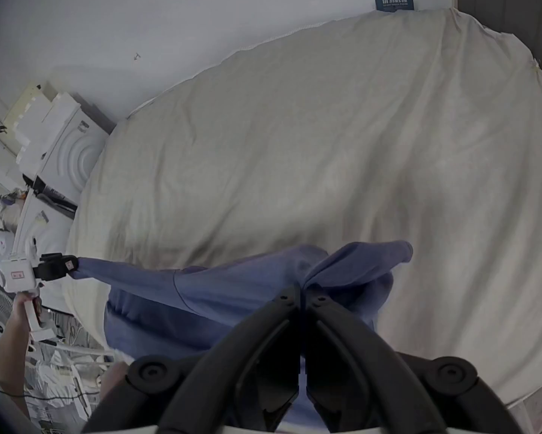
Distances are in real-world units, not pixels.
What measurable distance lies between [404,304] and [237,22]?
3.642 feet

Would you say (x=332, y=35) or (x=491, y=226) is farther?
(x=332, y=35)

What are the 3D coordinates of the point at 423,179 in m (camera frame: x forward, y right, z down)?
(0.243, 0.212, -0.049)

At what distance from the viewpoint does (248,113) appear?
469 mm

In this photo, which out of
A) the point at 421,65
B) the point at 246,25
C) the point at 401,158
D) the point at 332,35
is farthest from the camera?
the point at 246,25

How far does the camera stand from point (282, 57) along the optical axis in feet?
1.772

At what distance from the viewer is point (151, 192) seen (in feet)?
1.726

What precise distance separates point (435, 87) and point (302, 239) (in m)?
0.382

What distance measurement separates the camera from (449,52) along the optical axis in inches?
10.66

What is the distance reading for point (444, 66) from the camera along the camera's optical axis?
0.269 metres

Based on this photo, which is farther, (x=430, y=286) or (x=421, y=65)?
(x=421, y=65)

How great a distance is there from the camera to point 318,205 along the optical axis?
0.306 m

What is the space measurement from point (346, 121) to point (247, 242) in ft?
0.887

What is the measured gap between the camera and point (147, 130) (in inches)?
29.57

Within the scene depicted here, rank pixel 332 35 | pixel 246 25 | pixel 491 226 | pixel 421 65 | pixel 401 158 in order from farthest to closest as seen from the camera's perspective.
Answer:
1. pixel 246 25
2. pixel 332 35
3. pixel 421 65
4. pixel 401 158
5. pixel 491 226

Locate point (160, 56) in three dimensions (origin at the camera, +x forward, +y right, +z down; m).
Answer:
(0.821, -0.627, -0.805)

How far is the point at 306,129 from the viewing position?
1.212ft

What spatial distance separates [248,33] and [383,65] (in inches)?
27.99

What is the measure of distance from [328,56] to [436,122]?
1.192ft

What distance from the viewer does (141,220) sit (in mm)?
502

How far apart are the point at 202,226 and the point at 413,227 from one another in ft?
1.151

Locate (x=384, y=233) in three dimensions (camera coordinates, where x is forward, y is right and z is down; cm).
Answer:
(24.9, 14.4, 2.4)

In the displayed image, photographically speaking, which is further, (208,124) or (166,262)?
(208,124)
